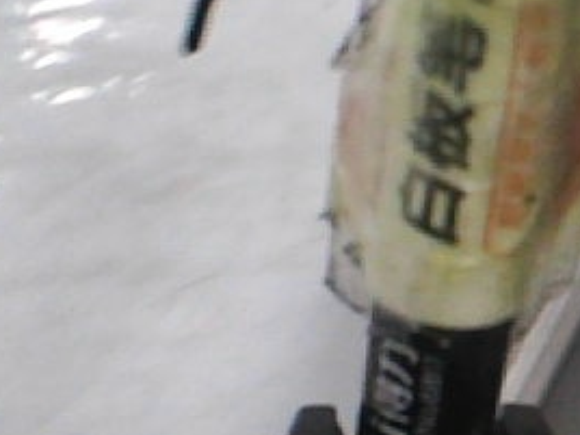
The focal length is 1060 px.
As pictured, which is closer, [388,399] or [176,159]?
[388,399]

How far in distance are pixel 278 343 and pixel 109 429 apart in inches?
1.36

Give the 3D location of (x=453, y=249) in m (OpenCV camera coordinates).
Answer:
(0.015, 0.003, 0.096)

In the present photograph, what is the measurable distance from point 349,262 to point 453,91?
29 millimetres

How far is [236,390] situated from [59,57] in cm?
6.9

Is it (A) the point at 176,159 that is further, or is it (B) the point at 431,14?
(A) the point at 176,159

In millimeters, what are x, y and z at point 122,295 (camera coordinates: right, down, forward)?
(-29, 14, 196)

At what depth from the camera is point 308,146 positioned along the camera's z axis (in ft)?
0.689

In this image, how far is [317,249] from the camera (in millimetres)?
211

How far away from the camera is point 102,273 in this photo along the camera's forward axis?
7.65 inches

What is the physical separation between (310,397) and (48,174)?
0.215 ft

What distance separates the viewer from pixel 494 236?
95 millimetres

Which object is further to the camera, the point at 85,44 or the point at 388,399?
the point at 85,44

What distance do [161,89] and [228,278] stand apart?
1.46 inches

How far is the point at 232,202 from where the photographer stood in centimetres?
20.4

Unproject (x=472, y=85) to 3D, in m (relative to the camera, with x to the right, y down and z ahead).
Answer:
(0.015, -0.011, 0.089)

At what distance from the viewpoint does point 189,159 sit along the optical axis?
0.200 meters

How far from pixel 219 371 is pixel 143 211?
33 mm

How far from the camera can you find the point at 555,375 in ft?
0.752

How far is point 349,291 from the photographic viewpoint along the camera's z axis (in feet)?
0.378

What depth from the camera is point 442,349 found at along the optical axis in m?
0.100
